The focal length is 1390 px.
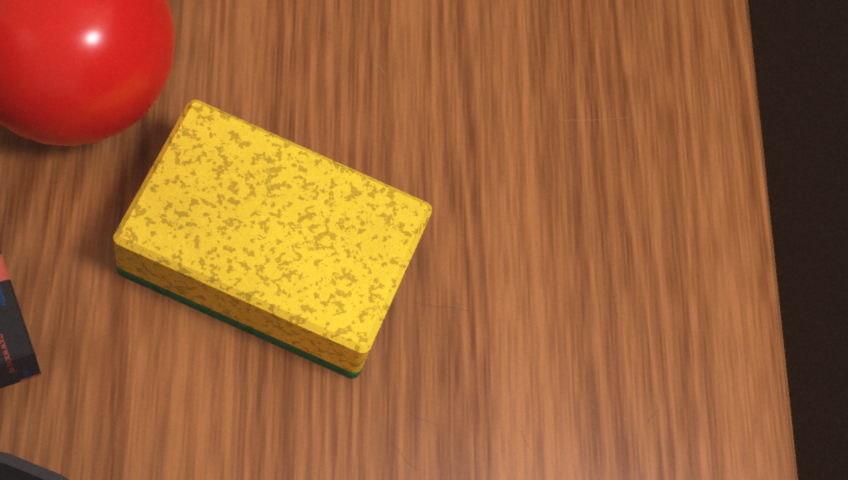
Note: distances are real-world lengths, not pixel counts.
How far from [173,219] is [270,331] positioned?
1.87 inches

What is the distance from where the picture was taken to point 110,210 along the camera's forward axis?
0.466 meters

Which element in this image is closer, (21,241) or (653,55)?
(21,241)

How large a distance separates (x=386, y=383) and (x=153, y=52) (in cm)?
13.0

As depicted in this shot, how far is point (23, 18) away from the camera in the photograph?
41.9cm

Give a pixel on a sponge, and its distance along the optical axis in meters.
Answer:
(270, 238), 0.438 meters

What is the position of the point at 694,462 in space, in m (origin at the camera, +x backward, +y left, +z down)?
(-0.466, -0.091, 0.074)

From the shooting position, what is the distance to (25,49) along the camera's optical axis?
1.374 feet

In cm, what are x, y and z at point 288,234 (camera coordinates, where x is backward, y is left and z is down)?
(-44.0, 4.3, -0.2)

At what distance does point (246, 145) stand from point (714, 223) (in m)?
0.172

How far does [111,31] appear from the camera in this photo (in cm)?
42.5

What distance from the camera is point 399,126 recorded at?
0.496 metres

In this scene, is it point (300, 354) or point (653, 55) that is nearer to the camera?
point (300, 354)

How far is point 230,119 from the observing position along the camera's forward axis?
0.452 meters

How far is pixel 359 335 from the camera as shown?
1.414ft

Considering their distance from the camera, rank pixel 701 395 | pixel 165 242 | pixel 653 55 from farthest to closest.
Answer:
pixel 653 55
pixel 701 395
pixel 165 242

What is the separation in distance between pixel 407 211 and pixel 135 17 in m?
0.105

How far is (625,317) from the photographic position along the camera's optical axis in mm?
482
